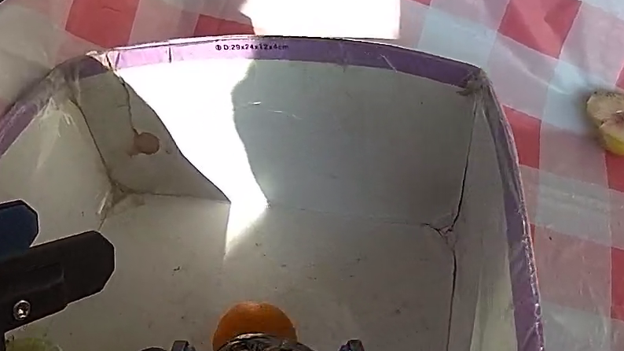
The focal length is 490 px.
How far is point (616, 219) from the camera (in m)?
0.270
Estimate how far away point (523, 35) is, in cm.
31.3
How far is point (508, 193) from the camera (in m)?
0.160
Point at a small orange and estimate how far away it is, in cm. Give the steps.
Location: (248, 316)
Opposite edges: (216, 327), (288, 318)
Apparent size = √((288 - 216)² + (327 - 318)²) = 73 px
Real size ≈ 3.7 cm
Distance from the camera = focal length · real size / apparent size = 490 · 3.7 / 73 = 24.8 cm
